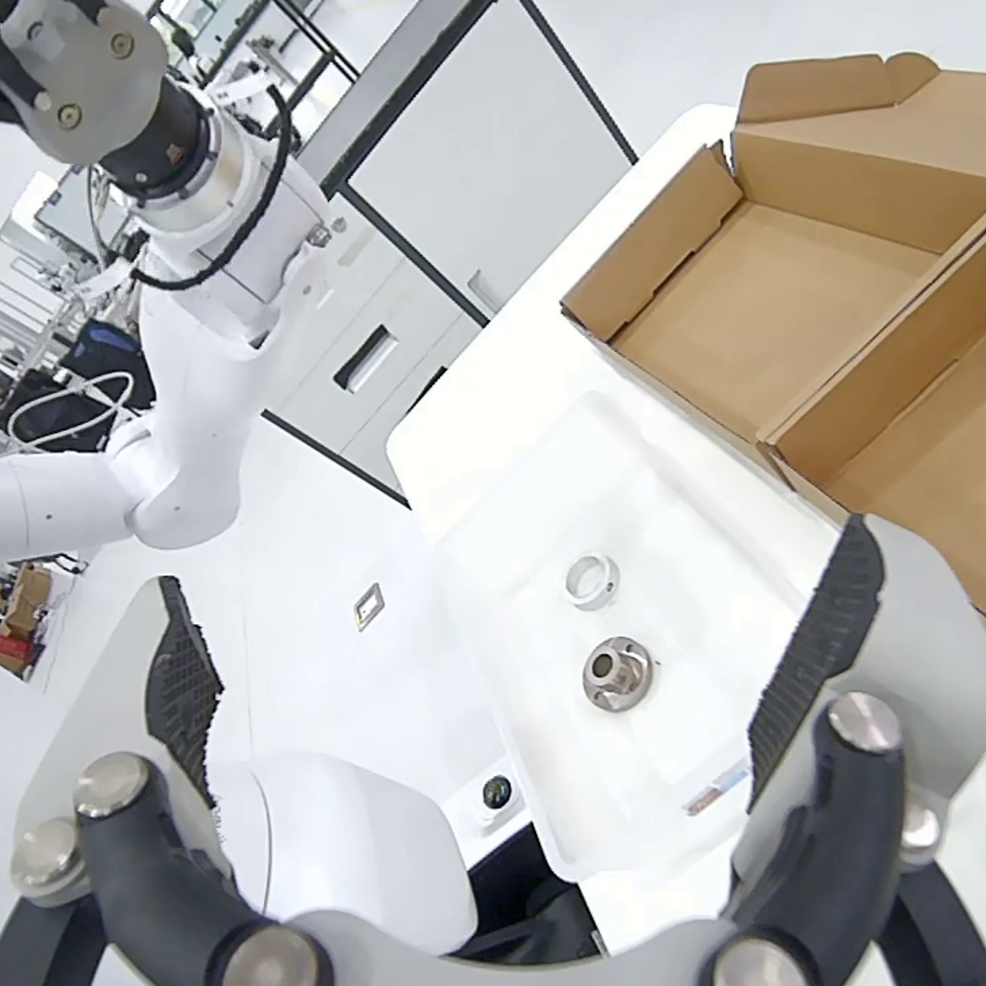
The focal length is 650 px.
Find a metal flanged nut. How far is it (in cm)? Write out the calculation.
Pixel: (619, 667)
Endpoints: (598, 707), (636, 641)
Size in the image = sqrt((636 - 598)**2 + (707 - 641)**2) = 76 px
Real size ~ 5.5 cm
Depth = focal length * real size / size in the image = 650 * 5.5 / 76 = 47.0 cm
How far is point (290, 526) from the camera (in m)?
2.856
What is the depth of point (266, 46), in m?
4.462
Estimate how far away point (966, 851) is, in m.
0.306
